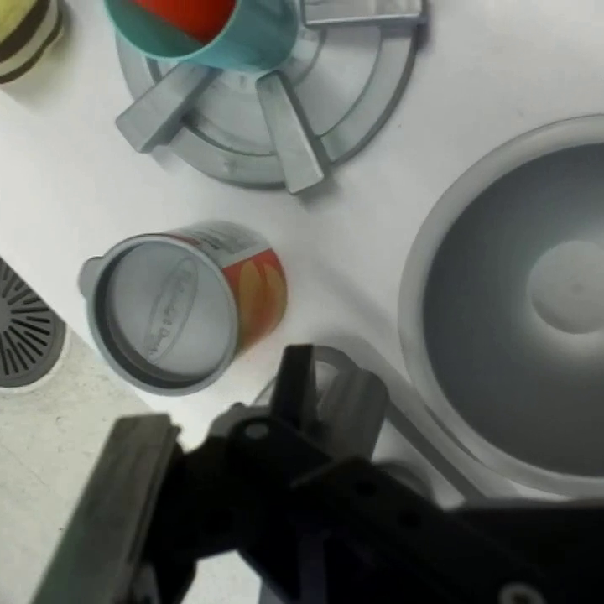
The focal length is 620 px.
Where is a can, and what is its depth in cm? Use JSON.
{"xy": [184, 288], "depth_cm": 25.0}
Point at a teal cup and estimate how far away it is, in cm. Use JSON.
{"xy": [252, 44], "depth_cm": 22.8}
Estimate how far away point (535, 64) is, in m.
0.256
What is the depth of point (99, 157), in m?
0.305
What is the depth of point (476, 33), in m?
0.259
